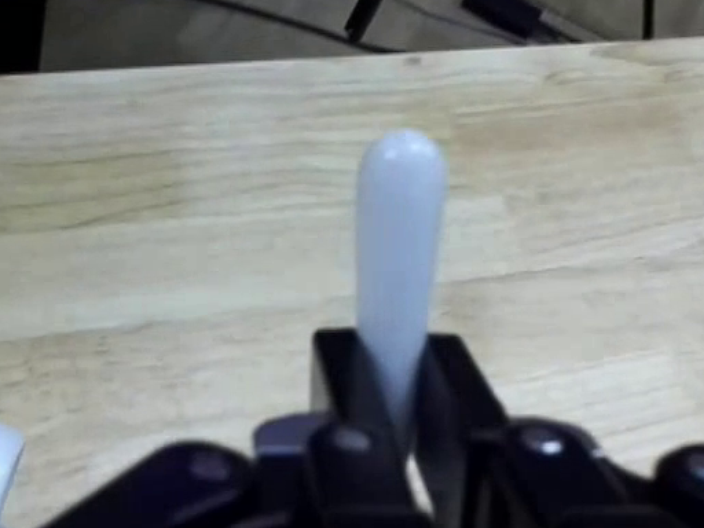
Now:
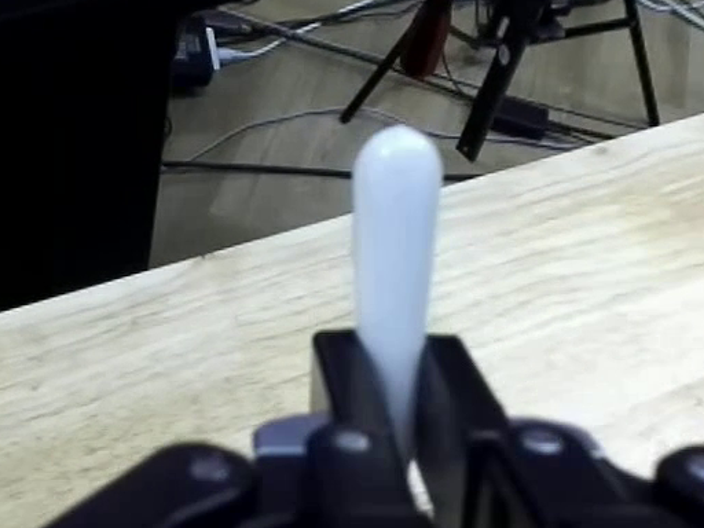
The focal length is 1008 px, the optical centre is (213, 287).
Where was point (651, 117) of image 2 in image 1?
[644, 39]
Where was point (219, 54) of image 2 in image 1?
out of view
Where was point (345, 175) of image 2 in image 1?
[320, 31]
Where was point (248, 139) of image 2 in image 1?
out of view
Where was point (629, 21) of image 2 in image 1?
out of view
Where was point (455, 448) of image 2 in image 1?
on the gripper
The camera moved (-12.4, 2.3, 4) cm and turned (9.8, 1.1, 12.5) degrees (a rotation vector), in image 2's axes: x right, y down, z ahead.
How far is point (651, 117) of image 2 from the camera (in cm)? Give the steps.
Same point in image 1: (644, 39)
Lens distortion: small
Without the rotation = (644, 39) rotated by (-9.8, -1.1, -12.5) degrees = (565, 135)
Parallax in x = 565 - 651 = -86 px
Pixels from centre = 565 - 213 = 352 px
Depth = (focal length × move right - pixels from centre × move ahead) / parallax = (1008 × (-12.4) - 352 × 4) / (-86) = (-12499.2 - 1408) / (-86) = -13907.2 / (-86) = 161.7 cm
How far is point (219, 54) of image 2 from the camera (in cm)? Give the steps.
Same point in image 1: out of view, so can't triangulate
Depth ≈ 159.1 cm
